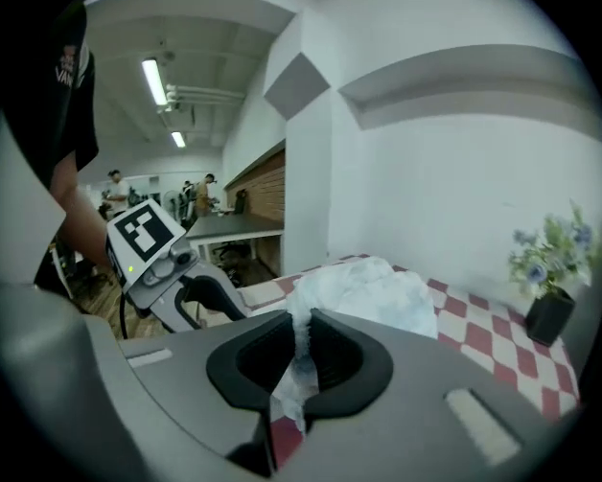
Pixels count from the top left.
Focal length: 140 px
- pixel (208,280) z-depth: 17.5 centimeters
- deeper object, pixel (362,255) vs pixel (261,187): pixel (261,187)
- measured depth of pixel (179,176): 384.4 centimeters
